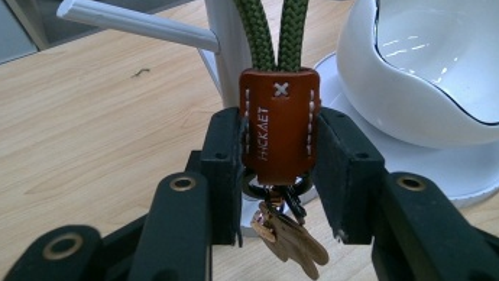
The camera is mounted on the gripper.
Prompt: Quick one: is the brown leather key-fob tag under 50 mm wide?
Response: Yes.

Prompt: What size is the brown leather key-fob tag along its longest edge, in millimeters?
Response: around 33 mm

